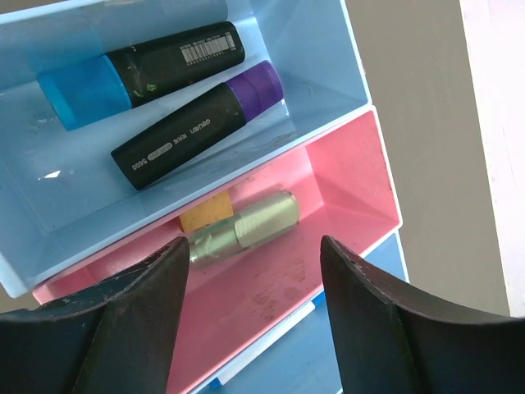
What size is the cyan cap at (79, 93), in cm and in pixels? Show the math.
Physical size ≈ 3.2 cm
Endpoints: (51, 104), (120, 78)
Size in the image = √((120 - 51)² + (104 - 78)²) = 74 px
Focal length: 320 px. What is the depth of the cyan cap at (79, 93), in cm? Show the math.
Distance = focal length × physical size / size in the image = 320 × 3.2 / 74 = 13.8 cm
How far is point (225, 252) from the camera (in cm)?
20.3
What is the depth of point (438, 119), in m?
0.316
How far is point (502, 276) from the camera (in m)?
0.449
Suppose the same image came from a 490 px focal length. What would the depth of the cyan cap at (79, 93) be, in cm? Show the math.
Distance = focal length × physical size / size in the image = 490 × 3.2 / 74 = 21.2 cm
